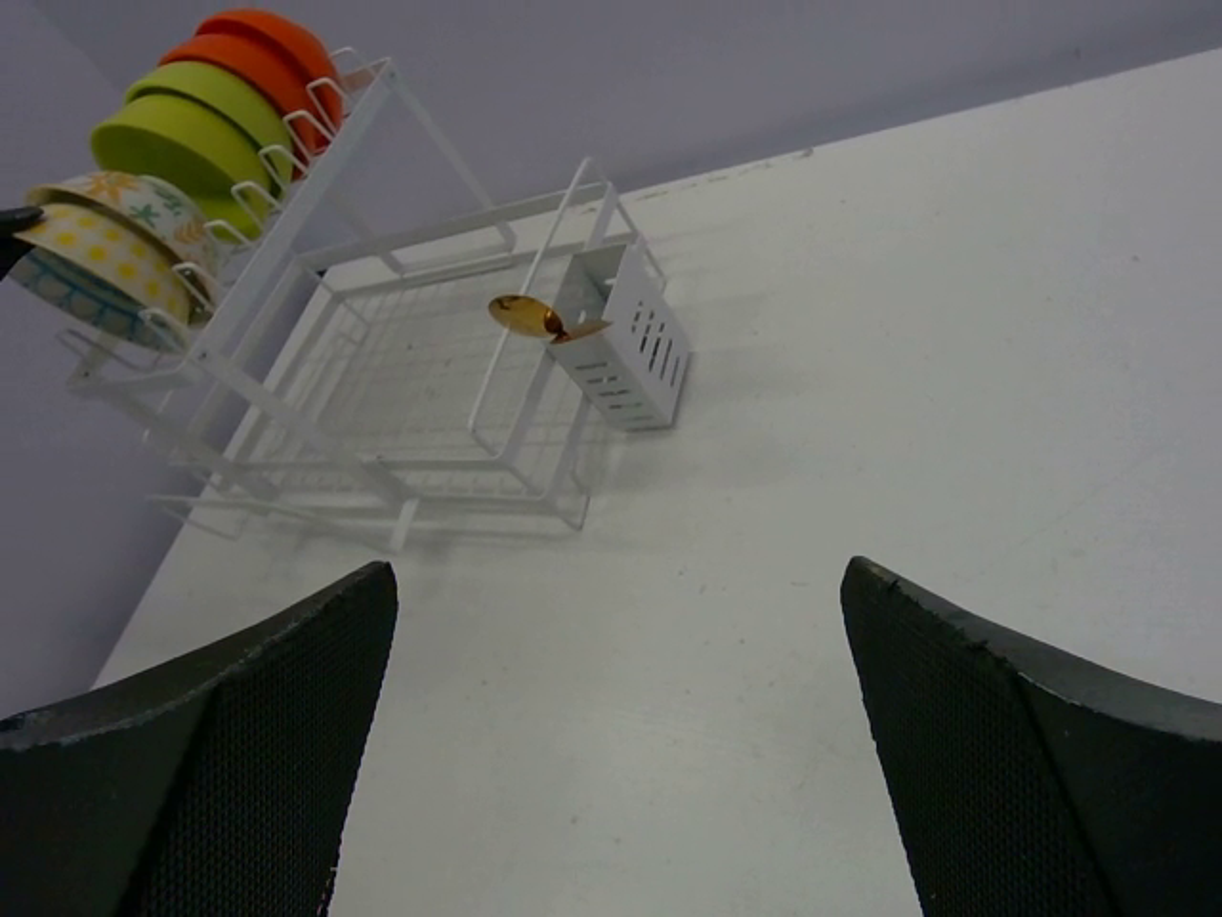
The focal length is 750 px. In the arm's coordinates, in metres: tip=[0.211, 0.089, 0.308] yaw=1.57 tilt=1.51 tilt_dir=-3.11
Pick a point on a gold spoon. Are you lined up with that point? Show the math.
Gold spoon: pixel (527, 316)
Spot straight below the gripper: (903, 829)
Offset right in the image ≈ -0.129 m
Offset up in the image ≈ 0.259 m
Image right, in the arm's axes = (cos(yaw), sin(yaw)) = (cos(1.57), sin(1.57)) = (0.001, 1.000)
Image up, in the arm's axes = (-sin(yaw), cos(yaw)) = (-1.000, 0.001)
Move = offset right × image right + offset up × image up = -0.129 × (0.001, 1.000) + 0.259 × (-1.000, 0.001) = (-0.259, -0.129) m
Goal = tip + move = (0.211, 0.089) + (-0.259, -0.129) = (-0.048, -0.040) m
Length of the move = √((-0.259)² + (-0.129)²) = 0.289 m
Lined up (within 0.02 m)? 0.289 ≥ 0.02, so no
